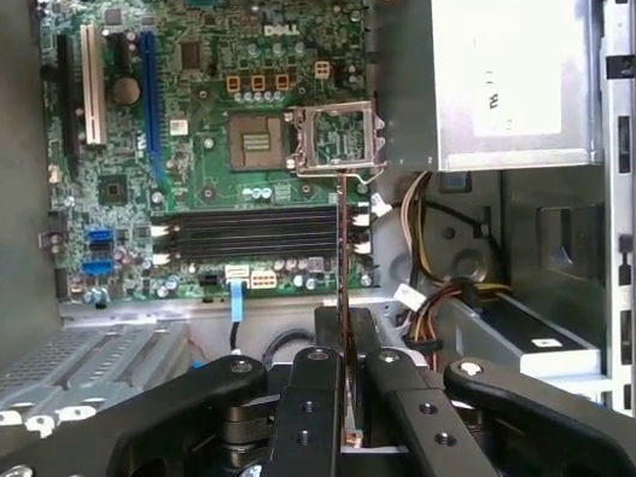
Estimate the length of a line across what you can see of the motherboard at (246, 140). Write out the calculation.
Real span ~ 24.7 cm
Endpoints: (49, 145), (377, 138)
Span in the image = sqrt((377 - 49)**2 + (145 - 138)**2) = 328 px
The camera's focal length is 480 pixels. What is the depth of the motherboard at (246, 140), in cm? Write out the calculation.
Depth = focal length * real span / span in the image = 480 * 24.7 / 328 = 36.1 cm
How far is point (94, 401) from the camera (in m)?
0.242
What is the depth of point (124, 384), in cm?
26.4
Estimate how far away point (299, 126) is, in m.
0.361
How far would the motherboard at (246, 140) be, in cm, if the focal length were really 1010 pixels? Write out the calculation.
Depth = focal length * real span / span in the image = 1010 * 24.7 / 328 = 76.1 cm
